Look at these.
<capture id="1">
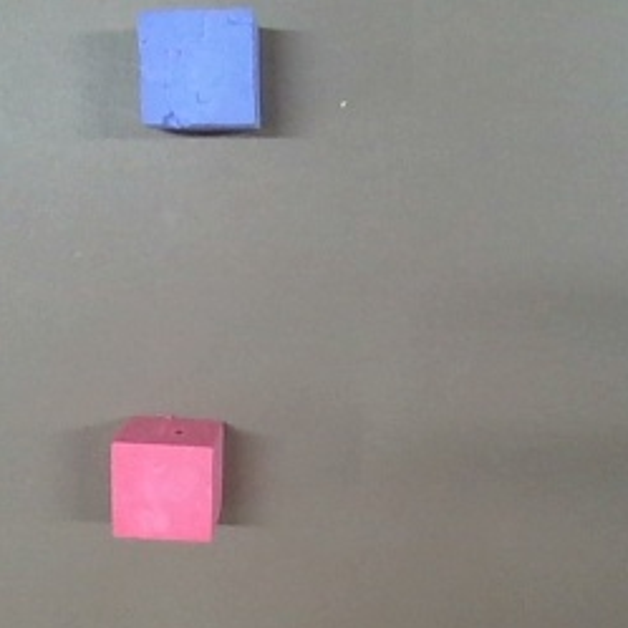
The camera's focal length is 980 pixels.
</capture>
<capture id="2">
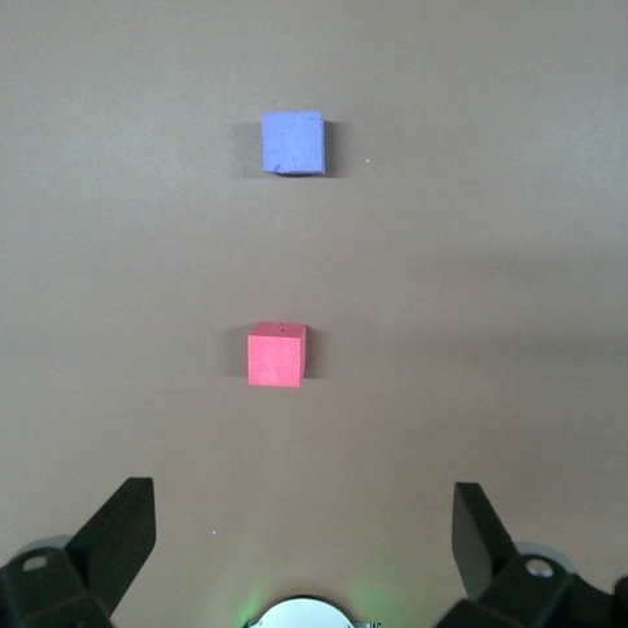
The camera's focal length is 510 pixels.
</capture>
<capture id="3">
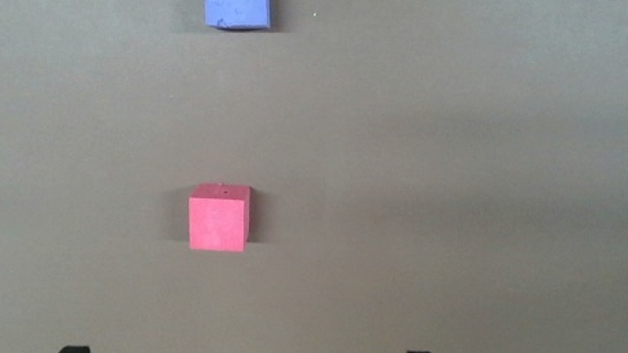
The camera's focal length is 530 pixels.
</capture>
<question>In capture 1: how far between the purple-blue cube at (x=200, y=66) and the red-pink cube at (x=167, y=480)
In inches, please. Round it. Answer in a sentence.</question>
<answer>The straight-line distance between the purple-blue cube at (x=200, y=66) and the red-pink cube at (x=167, y=480) is 9 inches.</answer>
